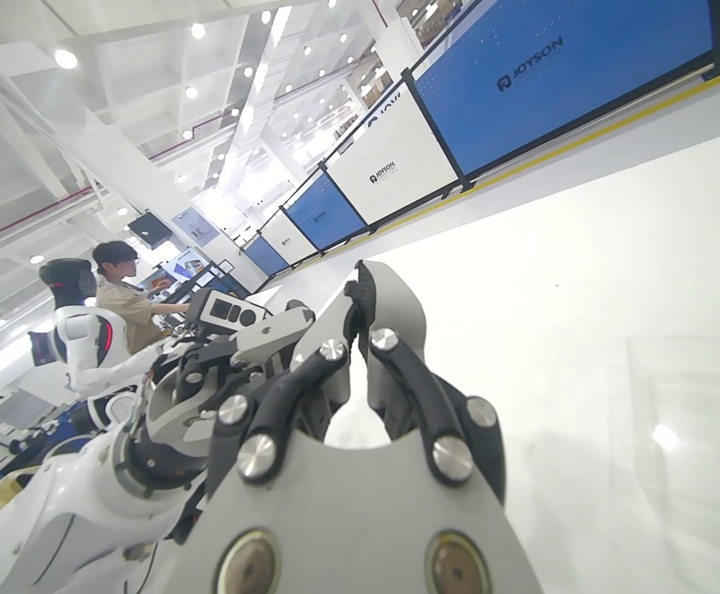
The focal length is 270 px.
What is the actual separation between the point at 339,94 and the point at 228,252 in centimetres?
487.9

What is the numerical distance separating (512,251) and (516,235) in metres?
0.042

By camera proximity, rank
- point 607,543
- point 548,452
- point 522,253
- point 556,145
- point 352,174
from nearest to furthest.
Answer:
1. point 607,543
2. point 548,452
3. point 522,253
4. point 556,145
5. point 352,174

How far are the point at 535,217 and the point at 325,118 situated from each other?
717.7cm

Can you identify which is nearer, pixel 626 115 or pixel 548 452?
pixel 548 452

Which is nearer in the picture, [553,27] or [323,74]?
[553,27]

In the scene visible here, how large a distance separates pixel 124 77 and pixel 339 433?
6.456 meters

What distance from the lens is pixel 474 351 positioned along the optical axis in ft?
0.970

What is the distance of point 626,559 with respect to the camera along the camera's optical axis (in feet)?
0.431

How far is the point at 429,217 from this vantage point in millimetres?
2290

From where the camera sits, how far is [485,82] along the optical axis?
174.1 cm

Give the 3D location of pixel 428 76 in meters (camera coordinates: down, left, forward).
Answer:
(-1.552, -0.481, 1.849)

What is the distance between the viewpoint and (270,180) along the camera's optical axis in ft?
19.817

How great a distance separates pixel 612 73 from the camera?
4.814ft

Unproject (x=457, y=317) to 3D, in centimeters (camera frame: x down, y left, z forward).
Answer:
(4.1, -13.0, 35.4)

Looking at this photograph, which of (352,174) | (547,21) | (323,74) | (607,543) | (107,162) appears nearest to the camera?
(607,543)

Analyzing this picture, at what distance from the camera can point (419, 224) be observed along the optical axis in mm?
2318

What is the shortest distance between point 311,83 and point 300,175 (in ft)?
7.149

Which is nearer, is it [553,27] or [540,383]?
[540,383]

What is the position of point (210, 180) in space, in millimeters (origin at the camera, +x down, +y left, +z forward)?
(-2484, 3528, 5773)

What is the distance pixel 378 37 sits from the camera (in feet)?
20.901

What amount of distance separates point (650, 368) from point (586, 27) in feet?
7.191

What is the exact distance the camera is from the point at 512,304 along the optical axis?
30.9 cm
